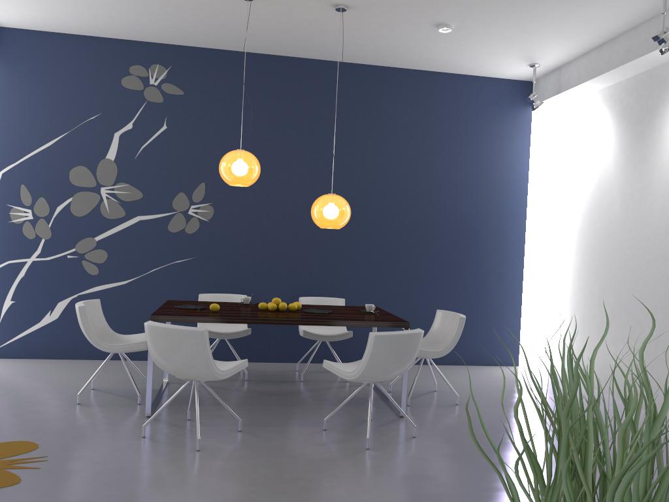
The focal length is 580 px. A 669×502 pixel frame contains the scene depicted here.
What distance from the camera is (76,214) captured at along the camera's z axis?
625 cm

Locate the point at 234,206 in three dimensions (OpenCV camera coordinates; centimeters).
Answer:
(-113, -50, 653)

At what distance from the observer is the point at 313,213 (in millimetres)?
5084

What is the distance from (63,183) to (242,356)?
2699mm

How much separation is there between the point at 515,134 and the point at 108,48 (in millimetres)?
4792

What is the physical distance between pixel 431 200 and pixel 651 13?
288cm

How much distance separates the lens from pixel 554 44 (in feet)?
19.1

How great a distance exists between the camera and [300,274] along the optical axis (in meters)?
6.67

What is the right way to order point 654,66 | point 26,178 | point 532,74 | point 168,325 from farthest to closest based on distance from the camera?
point 532,74
point 26,178
point 654,66
point 168,325

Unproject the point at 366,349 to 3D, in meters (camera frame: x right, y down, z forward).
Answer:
(0.22, 0.68, 3.98)

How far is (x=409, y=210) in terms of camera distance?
6867 millimetres

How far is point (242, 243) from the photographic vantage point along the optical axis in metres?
6.55

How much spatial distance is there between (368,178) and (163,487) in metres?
4.39

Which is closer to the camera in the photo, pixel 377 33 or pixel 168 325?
pixel 168 325

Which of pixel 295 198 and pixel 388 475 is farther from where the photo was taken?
pixel 295 198

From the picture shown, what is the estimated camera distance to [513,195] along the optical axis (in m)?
7.08

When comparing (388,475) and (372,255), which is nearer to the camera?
(388,475)

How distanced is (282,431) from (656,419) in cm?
397

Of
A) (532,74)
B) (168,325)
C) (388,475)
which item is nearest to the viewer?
(388,475)

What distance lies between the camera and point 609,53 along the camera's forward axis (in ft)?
18.5

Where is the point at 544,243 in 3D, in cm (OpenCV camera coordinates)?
(263, -9, 725)

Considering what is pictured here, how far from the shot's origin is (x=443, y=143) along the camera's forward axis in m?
6.92

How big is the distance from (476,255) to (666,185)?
7.53ft
